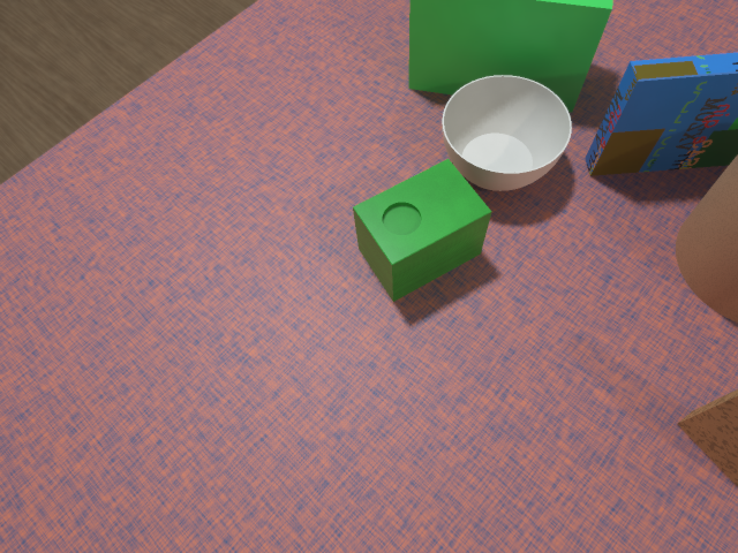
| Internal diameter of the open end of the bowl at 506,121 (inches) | 4 in |
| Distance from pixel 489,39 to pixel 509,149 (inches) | 3 in |
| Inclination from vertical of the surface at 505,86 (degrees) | 8 degrees |
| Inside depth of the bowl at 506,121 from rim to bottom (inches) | 2 in |
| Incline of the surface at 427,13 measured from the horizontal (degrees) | 90 degrees |
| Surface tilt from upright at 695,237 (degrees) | 2 degrees |
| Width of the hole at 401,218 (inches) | 1 in |
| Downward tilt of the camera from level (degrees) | 63 degrees |
